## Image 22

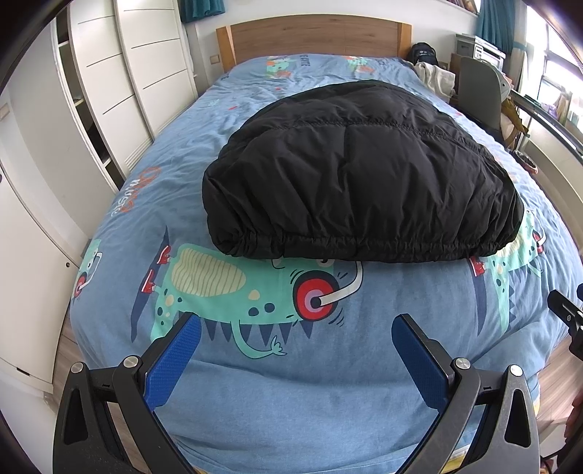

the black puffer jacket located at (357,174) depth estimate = 0.230 m
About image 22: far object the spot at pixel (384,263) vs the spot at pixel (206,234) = The spot at pixel (206,234)
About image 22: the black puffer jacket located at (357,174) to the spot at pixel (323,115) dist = 0.131 m
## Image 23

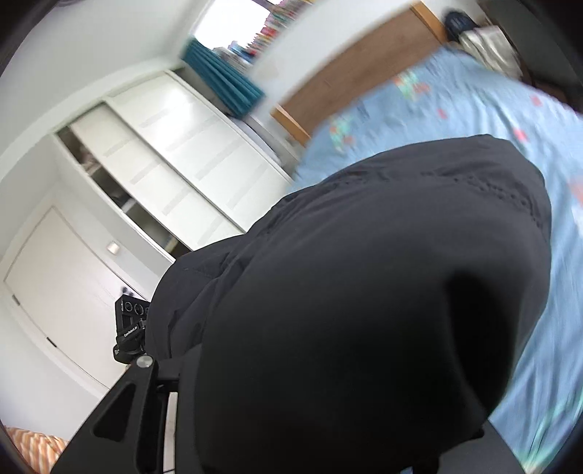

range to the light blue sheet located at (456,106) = 0.553 m
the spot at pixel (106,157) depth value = 1.017 m
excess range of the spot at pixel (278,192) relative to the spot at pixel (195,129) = 0.387 m
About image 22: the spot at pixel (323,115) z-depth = 0.287 m
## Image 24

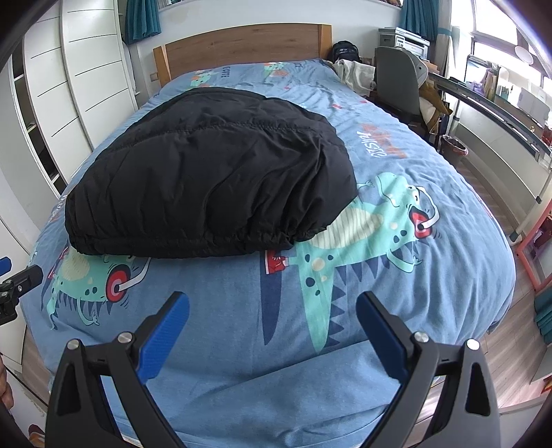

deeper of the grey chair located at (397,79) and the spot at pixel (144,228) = The grey chair located at (397,79)
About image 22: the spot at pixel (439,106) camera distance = 0.808 m
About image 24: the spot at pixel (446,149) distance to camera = 1.198 m
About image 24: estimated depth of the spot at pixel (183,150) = 0.272 m
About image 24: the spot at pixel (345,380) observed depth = 0.210 m
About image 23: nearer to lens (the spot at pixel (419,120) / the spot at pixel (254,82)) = The spot at pixel (419,120)
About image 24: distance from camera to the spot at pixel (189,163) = 0.264 m
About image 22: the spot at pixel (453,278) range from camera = 0.277 m
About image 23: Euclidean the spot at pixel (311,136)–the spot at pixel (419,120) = 1.237 m
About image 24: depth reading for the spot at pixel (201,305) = 0.283 m
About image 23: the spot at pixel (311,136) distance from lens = 1.812 m
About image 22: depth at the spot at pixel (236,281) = 0.311 m
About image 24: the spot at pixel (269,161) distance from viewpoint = 0.265 m
